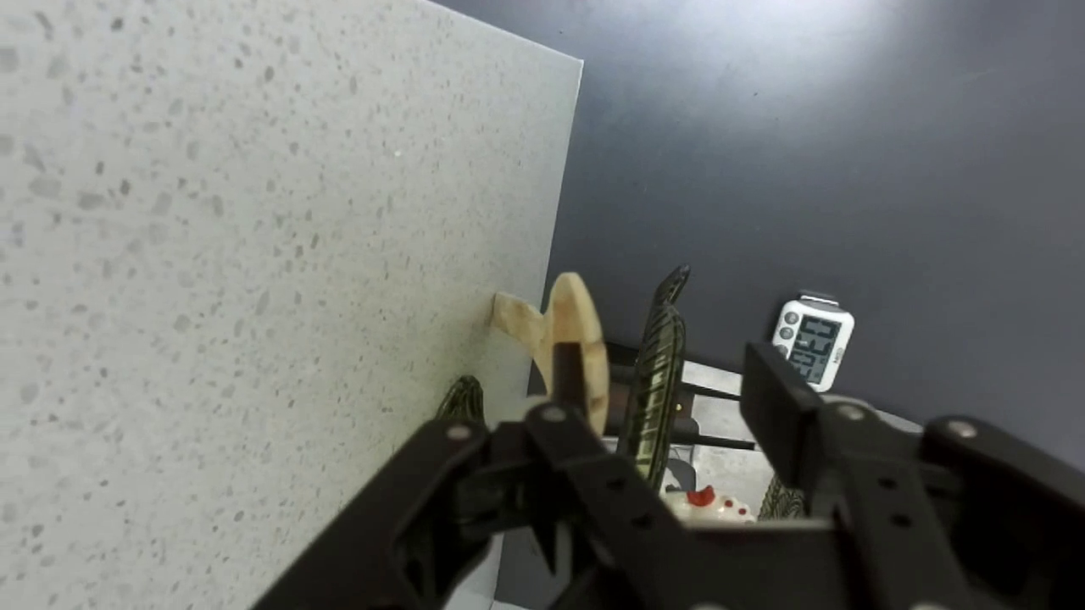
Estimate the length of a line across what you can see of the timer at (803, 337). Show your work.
True size ≈ 6.5 cm
Edges: (775, 326), (844, 353)
Apparent size = √((844 − 775)² + (353 − 326)²) = 74 px
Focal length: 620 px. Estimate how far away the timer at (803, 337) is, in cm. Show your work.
Distance from the camera = focal length × true size ÷ apparent size = 620 × 6.5 ÷ 74 = 54.5 cm
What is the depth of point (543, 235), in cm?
56.2
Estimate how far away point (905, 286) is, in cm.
55.0
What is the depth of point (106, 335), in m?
0.121
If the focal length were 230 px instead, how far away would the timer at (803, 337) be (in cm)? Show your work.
Distance from the camera = focal length × true size ÷ apparent size = 230 × 6.5 ÷ 74 = 20.2 cm
